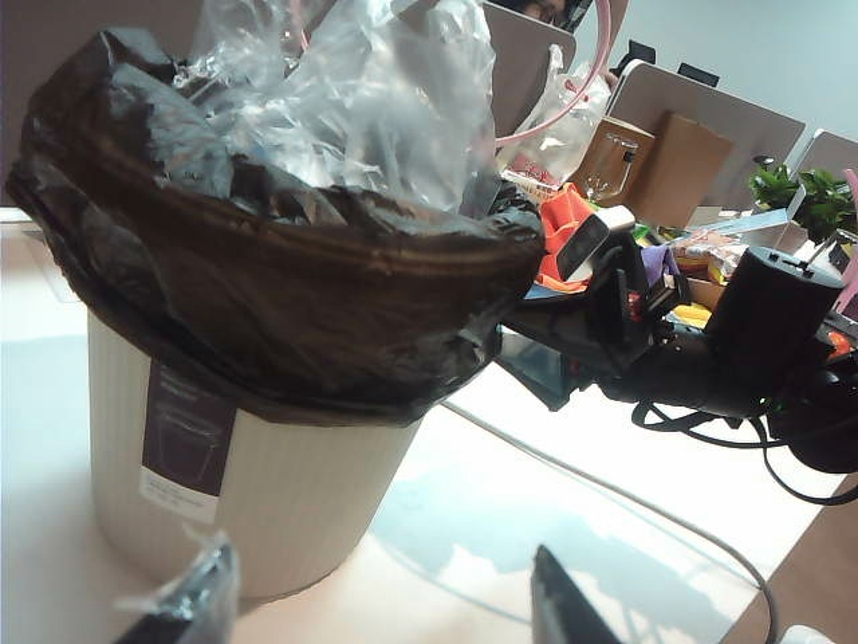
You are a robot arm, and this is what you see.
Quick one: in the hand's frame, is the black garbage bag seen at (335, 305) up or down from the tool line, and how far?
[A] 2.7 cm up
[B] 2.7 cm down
[B]

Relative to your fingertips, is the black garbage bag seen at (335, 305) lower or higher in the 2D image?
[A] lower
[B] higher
[B]

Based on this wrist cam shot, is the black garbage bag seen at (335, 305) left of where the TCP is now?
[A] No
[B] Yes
[B]

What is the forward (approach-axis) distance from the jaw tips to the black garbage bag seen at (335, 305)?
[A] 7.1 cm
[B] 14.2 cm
[B]

